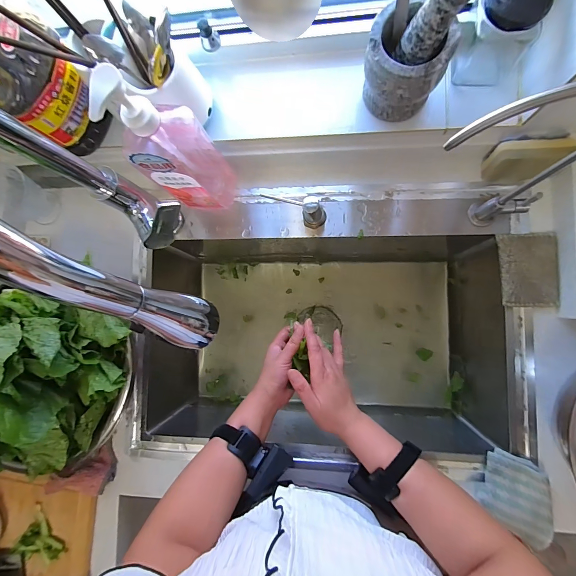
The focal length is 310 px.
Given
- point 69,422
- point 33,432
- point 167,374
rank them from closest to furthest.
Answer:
point 33,432, point 69,422, point 167,374

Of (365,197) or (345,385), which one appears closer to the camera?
(345,385)

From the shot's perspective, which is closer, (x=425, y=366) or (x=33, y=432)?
(x=33, y=432)

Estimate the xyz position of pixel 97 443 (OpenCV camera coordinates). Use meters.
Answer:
(-0.280, 0.230, 0.458)

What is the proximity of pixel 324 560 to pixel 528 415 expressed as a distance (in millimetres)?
410

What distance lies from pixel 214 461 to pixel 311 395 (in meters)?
0.15

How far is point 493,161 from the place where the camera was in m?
0.47

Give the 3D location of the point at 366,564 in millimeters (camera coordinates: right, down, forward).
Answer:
(62, 220, 248)

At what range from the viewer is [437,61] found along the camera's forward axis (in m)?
0.37

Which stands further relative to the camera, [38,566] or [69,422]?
[38,566]

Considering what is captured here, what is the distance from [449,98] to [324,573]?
1.995ft

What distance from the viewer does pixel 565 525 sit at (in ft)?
1.46

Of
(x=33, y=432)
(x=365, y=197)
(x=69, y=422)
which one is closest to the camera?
(x=33, y=432)

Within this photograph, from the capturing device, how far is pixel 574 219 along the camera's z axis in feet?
1.51

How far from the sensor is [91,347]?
42.6 centimetres

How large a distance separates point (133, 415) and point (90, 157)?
449 mm

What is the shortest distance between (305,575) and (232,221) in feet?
1.60

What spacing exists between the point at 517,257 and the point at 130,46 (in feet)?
2.06

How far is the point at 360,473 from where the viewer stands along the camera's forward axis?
0.44m

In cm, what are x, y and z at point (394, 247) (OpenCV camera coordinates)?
(22.2, -8.5, 64.8)

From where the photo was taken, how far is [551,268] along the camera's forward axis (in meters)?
0.49

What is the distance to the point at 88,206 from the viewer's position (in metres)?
0.58

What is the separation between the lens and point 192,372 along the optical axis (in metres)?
0.74
